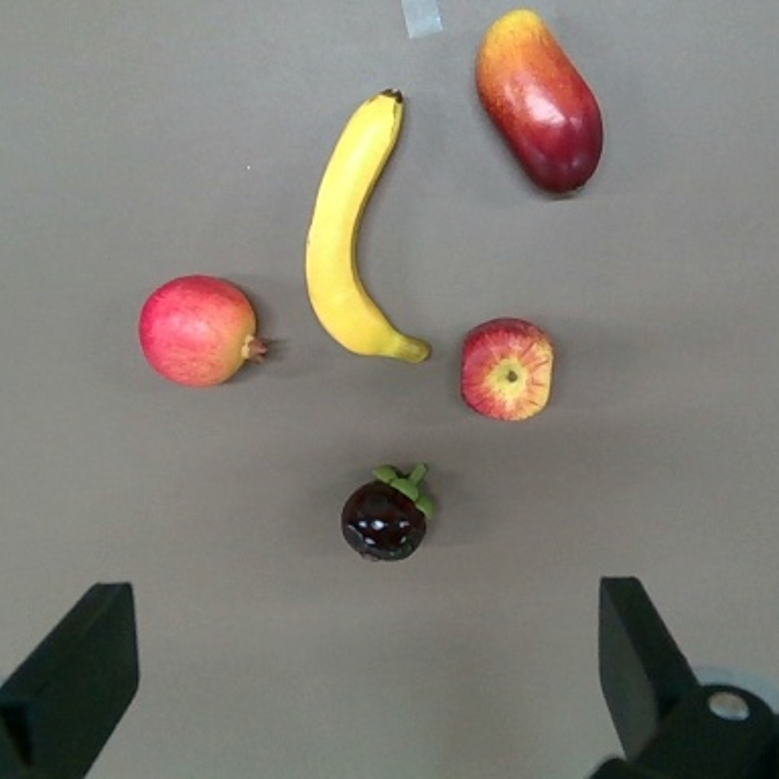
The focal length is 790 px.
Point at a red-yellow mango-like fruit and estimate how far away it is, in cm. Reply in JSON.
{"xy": [534, 94], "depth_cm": 48.9}
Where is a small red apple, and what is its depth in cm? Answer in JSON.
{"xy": [508, 353], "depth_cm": 51.0}
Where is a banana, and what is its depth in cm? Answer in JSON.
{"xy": [345, 311], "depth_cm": 54.0}
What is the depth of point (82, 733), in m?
0.128
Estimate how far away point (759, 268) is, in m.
0.555
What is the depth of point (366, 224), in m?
0.563
